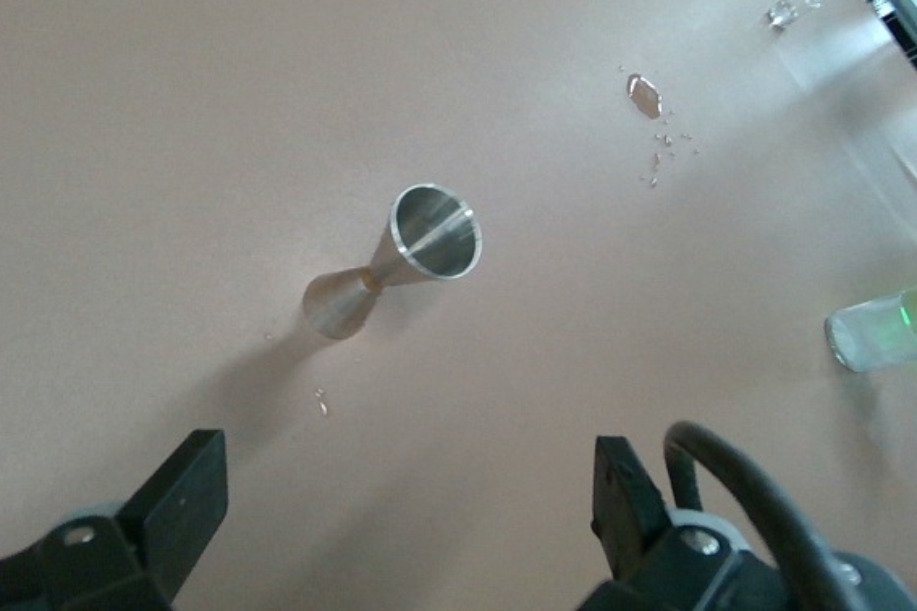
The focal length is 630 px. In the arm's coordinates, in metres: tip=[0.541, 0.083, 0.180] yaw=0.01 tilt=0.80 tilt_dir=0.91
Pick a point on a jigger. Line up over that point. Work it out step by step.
Jigger: at (432, 235)
Going straight down, the gripper lands at: (223, 521)
Error right in the image ≈ 0.056 m
Error up in the image ≈ 0.124 m
Image right, in the arm's axes = (cos(yaw), sin(yaw)) = (cos(0.01), sin(0.01)) = (1.000, 0.010)
Image up, in the arm's axes = (-sin(yaw), cos(yaw)) = (-0.010, 1.000)
Move = error right × image right + error up × image up = 0.056 × (1.000, 0.010) + 0.124 × (-0.010, 1.000) = (0.055, 0.125) m
New position = tip + move = (0.541, 0.083) + (0.055, 0.125) = (0.596, 0.208) m
Distance to move = √(0.055² + 0.125²) = 0.137 m
Lined up already (within 0.02 m)? 0.137 ≥ 0.02, so no
